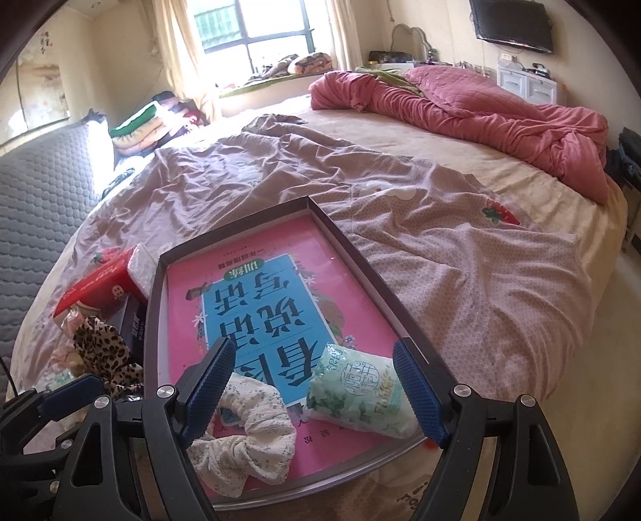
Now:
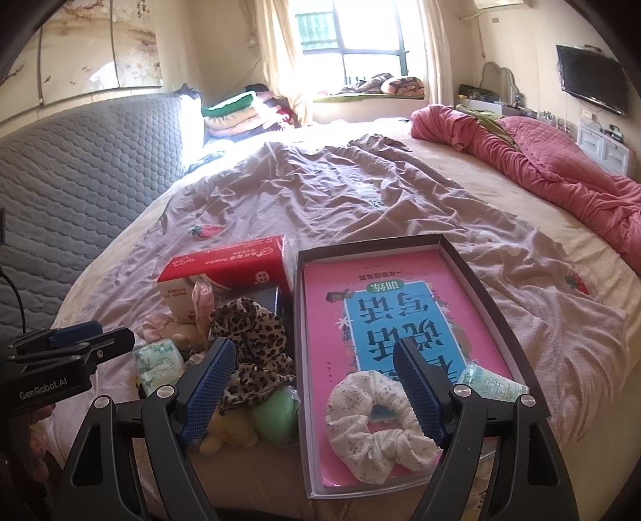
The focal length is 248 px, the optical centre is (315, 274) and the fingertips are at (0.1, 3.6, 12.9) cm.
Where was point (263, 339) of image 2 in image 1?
[106, 352]
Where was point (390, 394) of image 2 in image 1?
[228, 395]
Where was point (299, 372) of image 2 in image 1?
[150, 378]
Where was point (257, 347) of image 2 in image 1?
[104, 361]
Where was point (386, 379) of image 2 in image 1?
[234, 376]
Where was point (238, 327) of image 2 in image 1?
[92, 344]
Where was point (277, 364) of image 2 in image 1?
[124, 375]
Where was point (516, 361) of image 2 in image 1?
[406, 329]
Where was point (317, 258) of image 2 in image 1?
[179, 257]
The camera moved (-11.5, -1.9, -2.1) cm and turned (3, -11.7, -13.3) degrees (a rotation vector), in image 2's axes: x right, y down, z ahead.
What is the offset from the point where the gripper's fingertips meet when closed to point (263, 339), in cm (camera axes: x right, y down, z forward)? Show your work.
In image 1: (106, 352)
Lens distortion: too large to triangulate
Depth by eye ≈ 20.1 cm
Right of the camera ≈ -4.4 cm
Down from the camera ≈ 5.5 cm
Offset = (right, down, depth) - fingertips = (-4.4, 5.5, 20.1) - (0.1, 3.6, 12.9) = (-4.5, 1.9, 7.2) cm
Would the fingertips close on that exact spot? no
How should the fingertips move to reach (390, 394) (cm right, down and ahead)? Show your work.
In image 1: (228, 395)
Lens distortion: too large to triangulate
Depth by eye ≈ 18.7 cm
Right of the camera ≈ 6.3 cm
Down from the camera ≈ 10.3 cm
Offset = (right, down, depth) - fingertips = (6.3, 10.3, 18.7) - (0.1, 3.6, 12.9) = (6.2, 6.7, 5.8) cm
Would the fingertips close on that exact spot? no
